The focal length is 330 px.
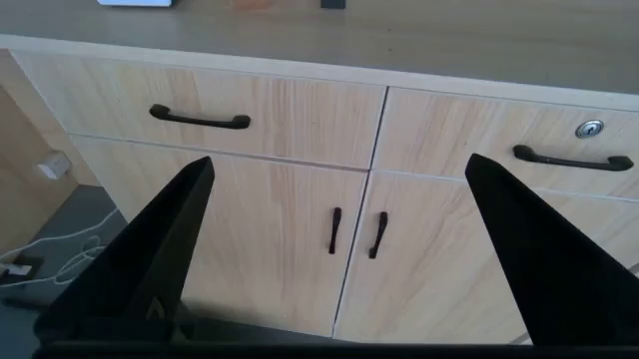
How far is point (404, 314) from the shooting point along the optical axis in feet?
2.745

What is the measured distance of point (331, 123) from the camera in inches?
14.79

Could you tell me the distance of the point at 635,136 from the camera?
34.2 centimetres

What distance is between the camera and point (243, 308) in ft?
3.191

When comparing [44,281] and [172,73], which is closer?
[172,73]

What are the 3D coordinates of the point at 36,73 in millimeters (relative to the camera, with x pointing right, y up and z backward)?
(-325, 122, -373)

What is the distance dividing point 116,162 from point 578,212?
68.8 centimetres

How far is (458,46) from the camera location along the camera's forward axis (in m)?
0.361

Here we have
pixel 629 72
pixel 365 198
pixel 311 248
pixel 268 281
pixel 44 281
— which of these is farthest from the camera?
pixel 44 281

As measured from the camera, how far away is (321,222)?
1.779ft

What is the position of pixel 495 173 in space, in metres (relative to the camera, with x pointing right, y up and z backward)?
(0.059, 0.002, -0.108)

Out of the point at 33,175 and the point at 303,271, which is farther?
the point at 33,175

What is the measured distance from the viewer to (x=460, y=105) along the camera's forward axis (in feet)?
1.126

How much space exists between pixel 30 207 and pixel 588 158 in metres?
1.646

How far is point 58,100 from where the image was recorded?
402 millimetres

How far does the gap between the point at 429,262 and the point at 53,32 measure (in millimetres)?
647

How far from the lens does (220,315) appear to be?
3.454ft

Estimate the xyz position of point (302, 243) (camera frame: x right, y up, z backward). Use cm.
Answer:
(-3.0, -12.1, -60.7)

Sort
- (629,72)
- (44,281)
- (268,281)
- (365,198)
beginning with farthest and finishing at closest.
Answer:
(44,281)
(268,281)
(365,198)
(629,72)

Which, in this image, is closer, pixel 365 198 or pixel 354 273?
pixel 365 198

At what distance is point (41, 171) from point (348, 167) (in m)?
1.361

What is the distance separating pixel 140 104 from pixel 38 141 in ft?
3.807

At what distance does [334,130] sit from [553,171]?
279mm
